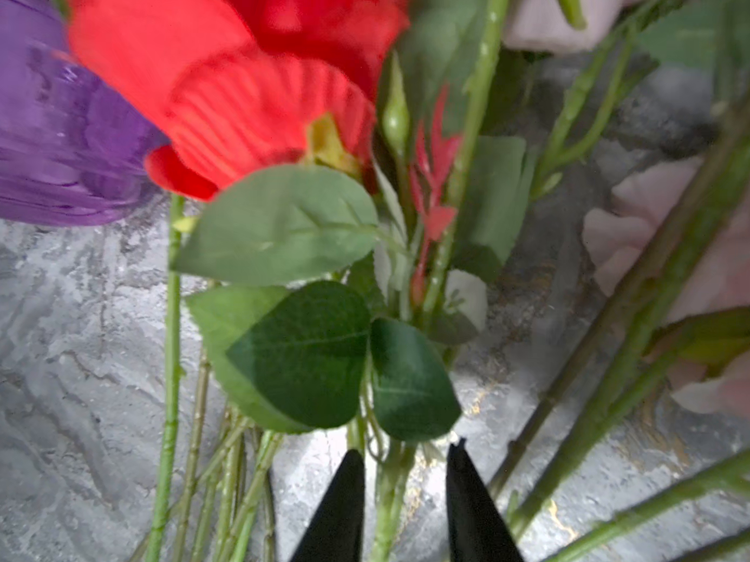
Which direction, left or right, would a camera pan that heads away from the red rose at [241, 39]? right
To line up the gripper with the stem at [173, 313], which way, left or right, should the stem at [173, 313] be moved in the camera's view? right
Which wording, farther from or closer to, turns 'the red rose at [241, 39] is ___ the lens than the stem at [173, 313]' into a correct statement? closer to
